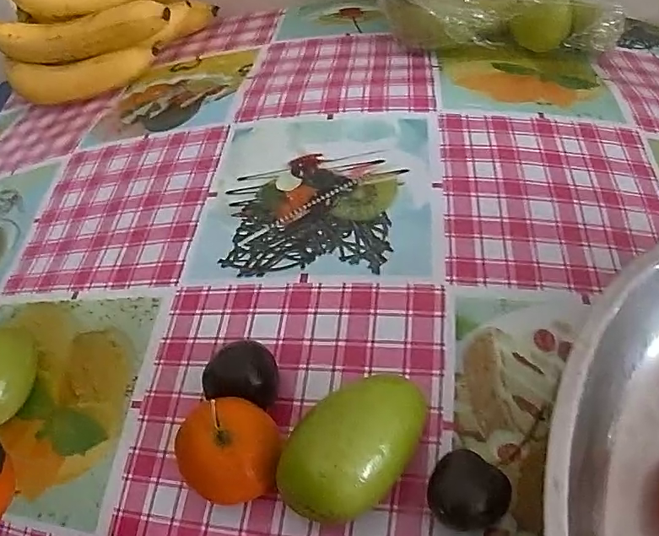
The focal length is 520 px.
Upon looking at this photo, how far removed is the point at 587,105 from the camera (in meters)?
0.28

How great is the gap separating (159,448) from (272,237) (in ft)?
0.36

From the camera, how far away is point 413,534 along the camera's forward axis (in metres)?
0.15

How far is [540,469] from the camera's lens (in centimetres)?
16.0

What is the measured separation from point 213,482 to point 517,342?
0.12m

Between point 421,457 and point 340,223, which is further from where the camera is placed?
point 340,223

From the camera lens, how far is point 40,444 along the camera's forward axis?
0.19 m

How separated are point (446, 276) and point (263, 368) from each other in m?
0.09

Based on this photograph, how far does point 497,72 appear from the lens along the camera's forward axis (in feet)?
1.02

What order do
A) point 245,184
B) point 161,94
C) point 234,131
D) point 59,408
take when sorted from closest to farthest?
point 59,408 < point 245,184 < point 234,131 < point 161,94

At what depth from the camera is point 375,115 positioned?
0.29 metres

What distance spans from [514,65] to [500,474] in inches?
10.81

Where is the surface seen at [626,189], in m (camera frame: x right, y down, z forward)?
(0.152, -0.049, 0.237)

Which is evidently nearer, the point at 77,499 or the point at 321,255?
the point at 77,499

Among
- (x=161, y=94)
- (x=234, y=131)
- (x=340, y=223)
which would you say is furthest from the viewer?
(x=161, y=94)

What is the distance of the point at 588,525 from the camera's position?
0.14 m

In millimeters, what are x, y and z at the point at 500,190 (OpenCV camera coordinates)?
(83, -41, 244)

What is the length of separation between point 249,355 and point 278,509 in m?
0.06

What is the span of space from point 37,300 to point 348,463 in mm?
201

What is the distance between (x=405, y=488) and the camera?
6.42 inches

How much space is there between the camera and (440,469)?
5.89 inches

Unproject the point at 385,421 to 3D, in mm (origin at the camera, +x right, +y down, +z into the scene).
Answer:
(17, 45, 149)

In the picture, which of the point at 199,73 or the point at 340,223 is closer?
the point at 340,223
